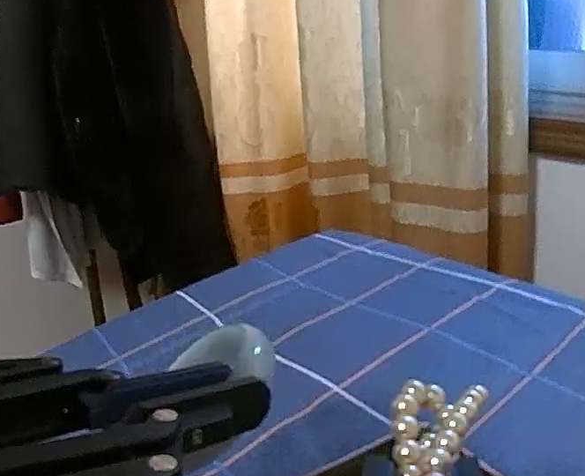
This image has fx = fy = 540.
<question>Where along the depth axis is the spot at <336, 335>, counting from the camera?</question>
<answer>40.4 centimeters</answer>
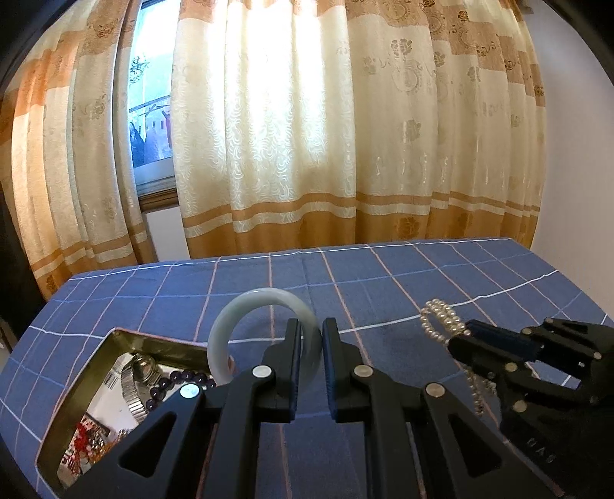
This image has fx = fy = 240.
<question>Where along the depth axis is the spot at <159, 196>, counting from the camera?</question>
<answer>67.4 centimeters</answer>
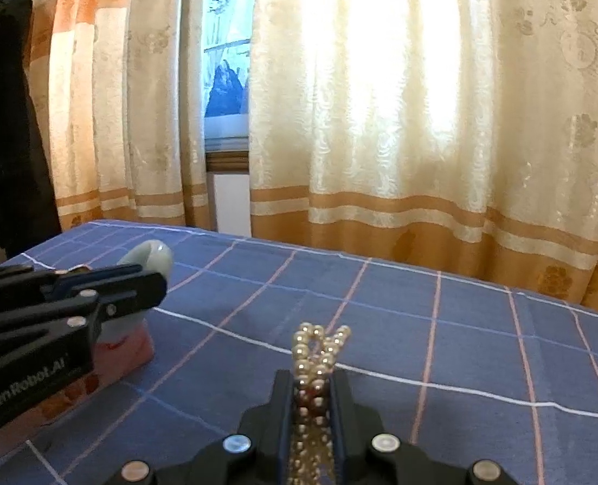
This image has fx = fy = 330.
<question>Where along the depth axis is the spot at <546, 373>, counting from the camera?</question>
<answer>20.8 centimeters</answer>
